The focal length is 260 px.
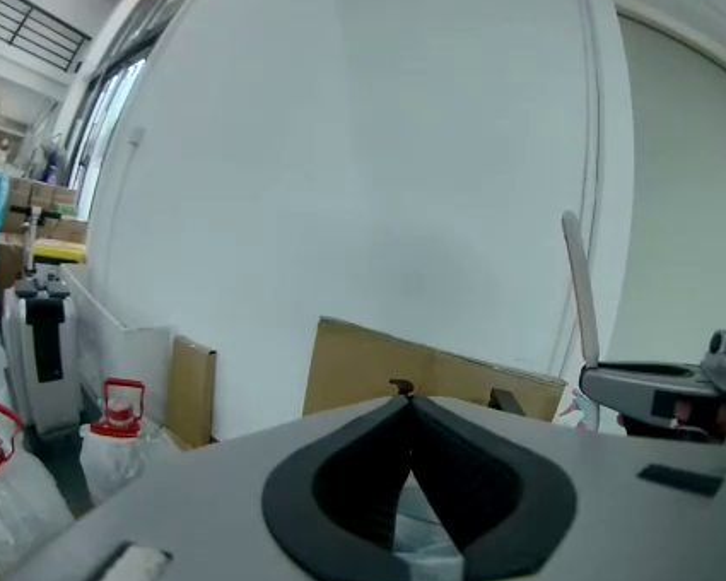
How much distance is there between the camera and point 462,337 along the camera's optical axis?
558 mm

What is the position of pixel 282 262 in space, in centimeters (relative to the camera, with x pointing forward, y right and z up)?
(70.2, -22.1, 7.5)

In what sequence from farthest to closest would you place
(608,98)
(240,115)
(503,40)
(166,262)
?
(166,262) > (240,115) > (503,40) > (608,98)

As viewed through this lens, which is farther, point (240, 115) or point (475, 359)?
point (240, 115)

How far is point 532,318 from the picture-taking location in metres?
0.51

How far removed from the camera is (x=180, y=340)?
32.19 inches

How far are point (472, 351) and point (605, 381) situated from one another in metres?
0.42

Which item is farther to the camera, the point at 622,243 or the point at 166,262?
the point at 166,262

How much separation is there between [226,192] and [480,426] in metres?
0.93

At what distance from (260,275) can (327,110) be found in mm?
518

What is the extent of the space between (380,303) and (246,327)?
1.361ft

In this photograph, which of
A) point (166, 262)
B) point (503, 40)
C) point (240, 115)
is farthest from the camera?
point (166, 262)

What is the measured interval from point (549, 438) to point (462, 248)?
0.54m

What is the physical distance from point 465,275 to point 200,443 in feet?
3.29

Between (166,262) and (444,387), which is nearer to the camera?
(444,387)

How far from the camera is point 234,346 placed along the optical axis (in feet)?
2.52

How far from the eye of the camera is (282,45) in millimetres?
715

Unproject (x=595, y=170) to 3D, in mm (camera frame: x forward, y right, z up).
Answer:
(437, 561, 291)

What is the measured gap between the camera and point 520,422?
75 millimetres

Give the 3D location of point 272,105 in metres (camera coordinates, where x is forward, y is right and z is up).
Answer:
(0.719, -0.316, 0.598)

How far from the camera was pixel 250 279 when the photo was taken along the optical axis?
74.0 cm

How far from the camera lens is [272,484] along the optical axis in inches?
2.11

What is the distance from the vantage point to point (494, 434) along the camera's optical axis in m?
0.07
